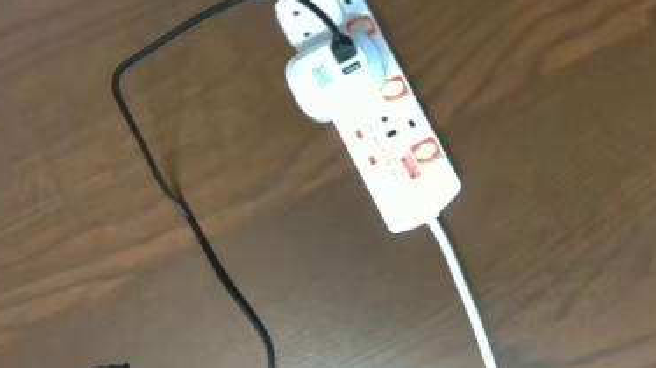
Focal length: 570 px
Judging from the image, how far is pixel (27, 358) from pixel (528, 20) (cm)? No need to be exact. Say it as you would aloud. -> Forty-nine centimetres
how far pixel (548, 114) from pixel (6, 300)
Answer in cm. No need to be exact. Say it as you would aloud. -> Forty-seven centimetres
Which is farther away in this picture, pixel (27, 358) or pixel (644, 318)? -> Pixel (27, 358)
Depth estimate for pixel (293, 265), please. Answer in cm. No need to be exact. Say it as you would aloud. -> Forty-six centimetres
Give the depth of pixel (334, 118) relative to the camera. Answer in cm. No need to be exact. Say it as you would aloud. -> Forty-four centimetres
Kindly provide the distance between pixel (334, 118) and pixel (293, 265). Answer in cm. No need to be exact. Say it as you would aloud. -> Twelve centimetres
